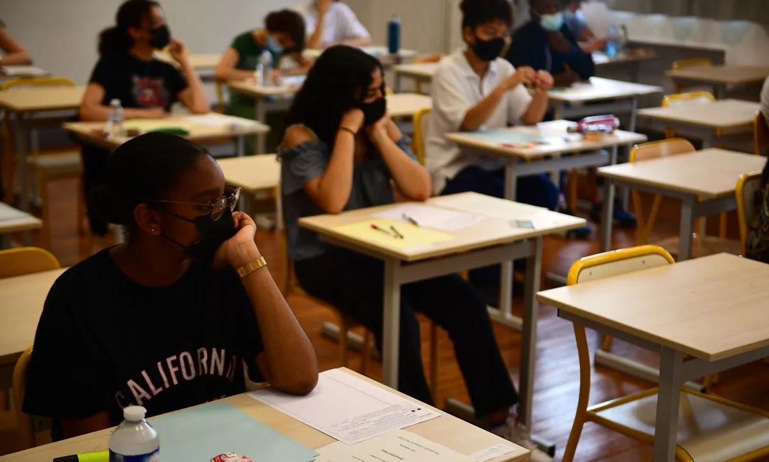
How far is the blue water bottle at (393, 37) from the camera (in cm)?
758.2
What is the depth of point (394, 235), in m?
2.83
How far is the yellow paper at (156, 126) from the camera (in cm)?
447.7
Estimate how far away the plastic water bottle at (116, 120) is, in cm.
440.2
